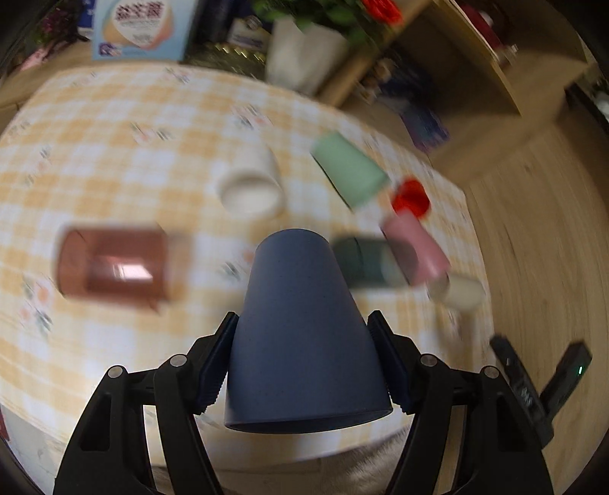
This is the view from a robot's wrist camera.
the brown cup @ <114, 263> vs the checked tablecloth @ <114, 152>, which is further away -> checked tablecloth
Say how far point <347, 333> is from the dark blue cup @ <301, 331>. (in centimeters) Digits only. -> 1.8
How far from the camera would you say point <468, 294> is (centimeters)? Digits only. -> 31.9
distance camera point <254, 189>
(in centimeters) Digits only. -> 22.3
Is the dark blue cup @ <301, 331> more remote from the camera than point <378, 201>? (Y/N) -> N
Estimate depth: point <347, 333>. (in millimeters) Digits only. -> 84
